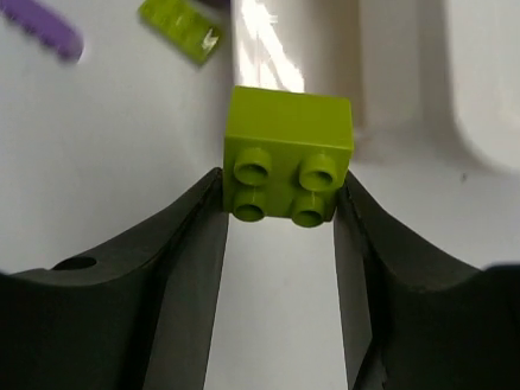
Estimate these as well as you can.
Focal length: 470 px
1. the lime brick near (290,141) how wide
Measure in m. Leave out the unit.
0.034
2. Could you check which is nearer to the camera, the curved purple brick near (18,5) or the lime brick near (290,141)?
lime brick
